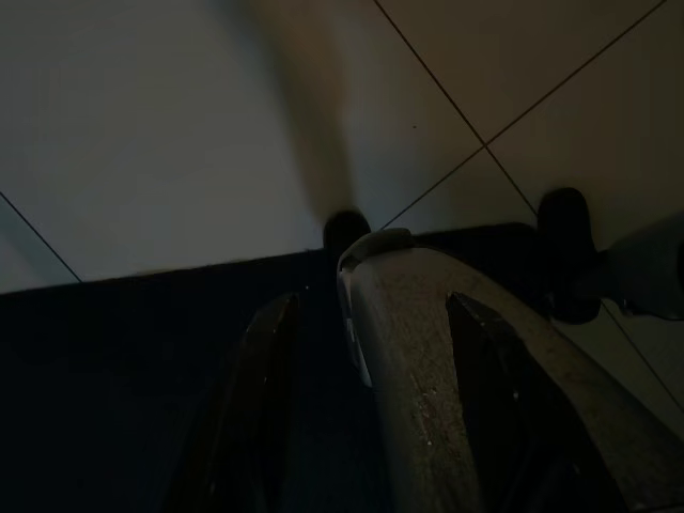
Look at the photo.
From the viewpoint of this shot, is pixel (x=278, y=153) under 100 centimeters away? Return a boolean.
true
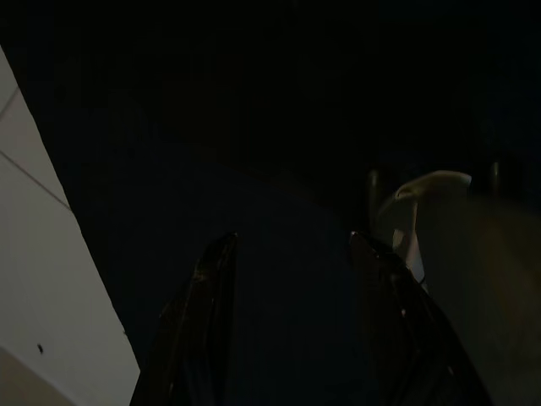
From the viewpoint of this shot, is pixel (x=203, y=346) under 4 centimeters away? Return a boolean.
false
